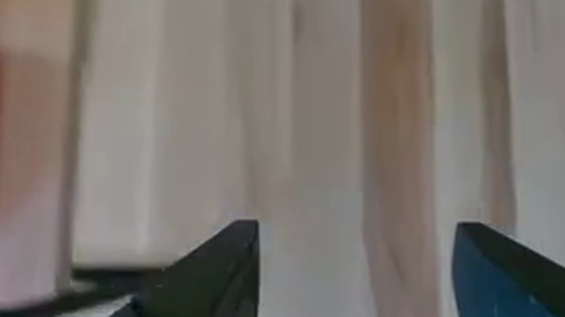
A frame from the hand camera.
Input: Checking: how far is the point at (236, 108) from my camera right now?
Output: roughly 41.0 centimetres
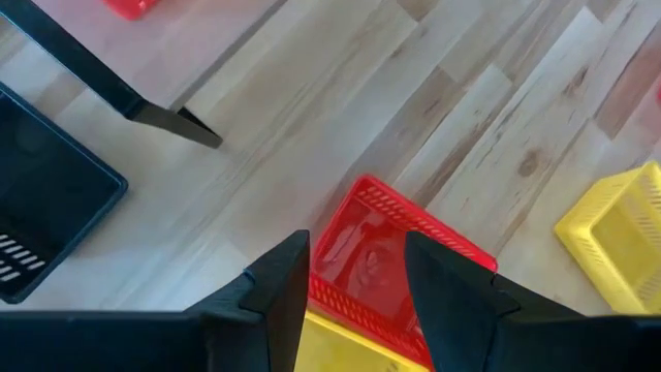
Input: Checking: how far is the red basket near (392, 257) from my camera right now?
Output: roughly 33.7 centimetres
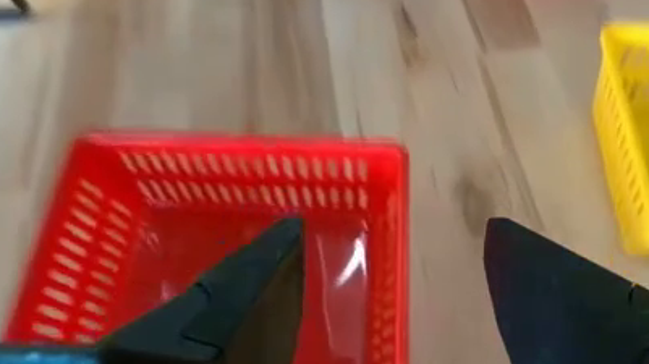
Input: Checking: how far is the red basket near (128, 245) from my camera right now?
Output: roughly 27.5 centimetres
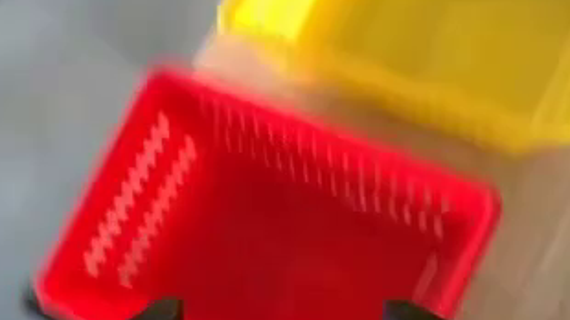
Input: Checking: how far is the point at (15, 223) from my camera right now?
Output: roughly 140.9 centimetres
